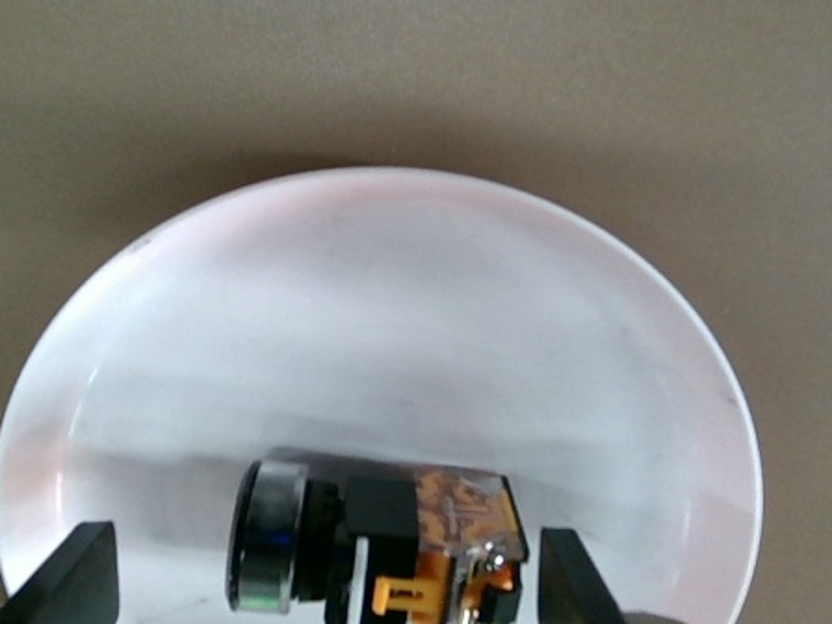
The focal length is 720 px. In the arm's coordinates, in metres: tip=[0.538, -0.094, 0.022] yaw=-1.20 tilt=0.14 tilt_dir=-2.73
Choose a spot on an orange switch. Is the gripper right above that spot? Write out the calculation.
Orange switch: pixel (377, 554)
Where the gripper would land: (334, 545)
Gap right in the picture ≈ 0.010 m
Gap up in the picture ≈ 0.001 m
Picture right, in the arm's axes = (cos(yaw), sin(yaw)) = (cos(-1.20), sin(-1.20)) = (0.362, -0.932)
Picture up, in the arm's axes = (-sin(yaw), cos(yaw)) = (0.932, 0.362)
Move = gap right × picture right + gap up × picture up = 0.010 × (0.362, -0.932) + 0.001 × (0.932, 0.362) = (0.005, -0.009) m
Goal = tip + move = (0.538, -0.094) + (0.005, -0.009) = (0.543, -0.103) m
Length of the move = √(0.005² + (-0.009)²) = 0.010 m
Lined up (within 0.02 m)? 0.010 < 0.02, so yes
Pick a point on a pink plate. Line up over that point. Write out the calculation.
Pink plate: pixel (377, 299)
Where the gripper would land: (334, 545)
Gap right in the picture ≈ 0.010 m
Gap up in the picture ≈ 0.052 m
Picture right, in the arm's axes = (cos(yaw), sin(yaw)) = (cos(-1.20), sin(-1.20)) = (0.362, -0.932)
Picture up, in the arm's axes = (-sin(yaw), cos(yaw)) = (0.932, 0.362)
Move = gap right × picture right + gap up × picture up = 0.010 × (0.362, -0.932) + 0.052 × (0.932, 0.362) = (0.052, 0.010) m
Goal = tip + move = (0.538, -0.094) + (0.052, 0.010) = (0.590, -0.084) m
Length of the move = √(0.052² + 0.010²) = 0.053 m
Lined up before moving (within 0.02 m)? 0.053 ≥ 0.02, so no
